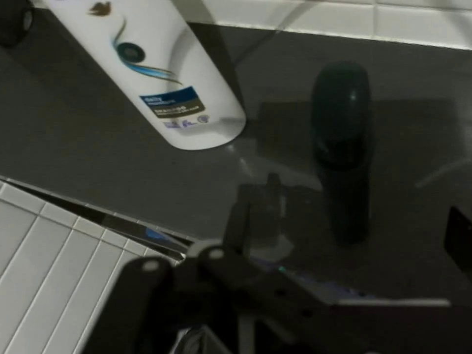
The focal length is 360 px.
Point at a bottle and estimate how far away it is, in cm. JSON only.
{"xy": [134, 33], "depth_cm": 20.4}
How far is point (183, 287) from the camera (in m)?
0.109
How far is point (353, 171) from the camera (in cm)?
14.8
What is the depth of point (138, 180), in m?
0.317
